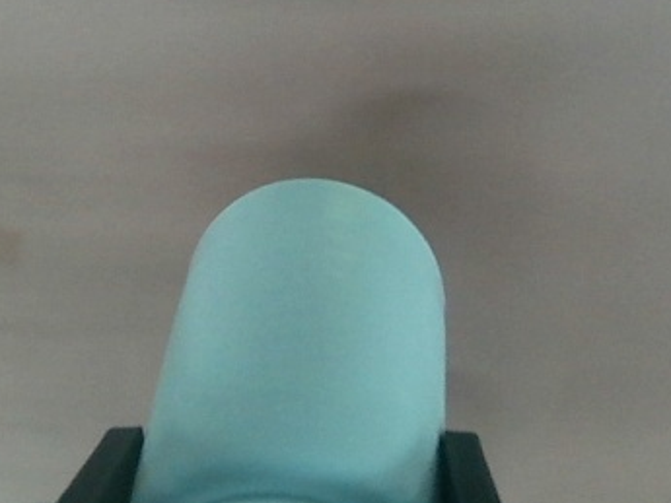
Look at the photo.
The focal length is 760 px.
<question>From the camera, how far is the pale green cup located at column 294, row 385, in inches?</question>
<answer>About 5.6 in.</answer>
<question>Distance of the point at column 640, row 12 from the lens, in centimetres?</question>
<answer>Maybe 31.1 cm.</answer>
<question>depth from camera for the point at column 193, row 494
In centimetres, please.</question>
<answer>Approximately 13.0 cm.</answer>
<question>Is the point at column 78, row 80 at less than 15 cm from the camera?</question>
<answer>no</answer>
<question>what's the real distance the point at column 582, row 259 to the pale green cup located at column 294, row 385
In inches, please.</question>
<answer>About 10.3 in.</answer>
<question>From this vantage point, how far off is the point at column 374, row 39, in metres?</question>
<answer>Estimated at 0.325 m.</answer>
